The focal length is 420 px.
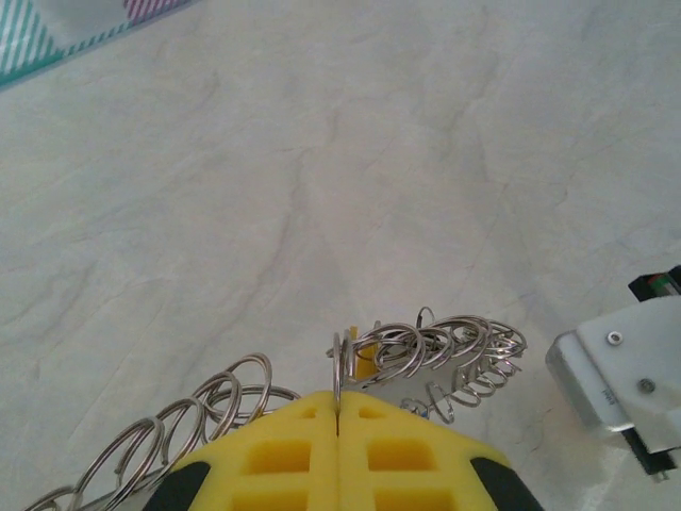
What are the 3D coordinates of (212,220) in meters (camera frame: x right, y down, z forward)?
(-0.100, -0.030, 0.343)

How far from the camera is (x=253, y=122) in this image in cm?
40.3

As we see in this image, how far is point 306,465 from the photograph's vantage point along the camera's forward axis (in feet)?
0.227

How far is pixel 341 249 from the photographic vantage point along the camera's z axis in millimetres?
334

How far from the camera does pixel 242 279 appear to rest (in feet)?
1.042

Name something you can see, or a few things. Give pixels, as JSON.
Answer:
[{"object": "keyring", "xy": [336, 367]}]

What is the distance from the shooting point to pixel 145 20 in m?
0.502

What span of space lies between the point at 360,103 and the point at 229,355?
27.9cm

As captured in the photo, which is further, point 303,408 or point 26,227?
point 26,227

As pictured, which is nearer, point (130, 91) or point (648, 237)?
point (648, 237)

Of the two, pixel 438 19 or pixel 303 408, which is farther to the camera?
pixel 438 19

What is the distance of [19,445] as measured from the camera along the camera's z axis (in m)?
0.253

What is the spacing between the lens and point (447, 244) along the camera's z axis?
0.341 meters

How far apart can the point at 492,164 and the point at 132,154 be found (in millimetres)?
331

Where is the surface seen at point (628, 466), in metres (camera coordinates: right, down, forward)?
(0.186, 0.133, 0.261)

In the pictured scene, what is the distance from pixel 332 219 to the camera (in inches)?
13.71

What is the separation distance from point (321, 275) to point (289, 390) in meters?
0.090

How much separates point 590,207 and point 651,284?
19.1 centimetres
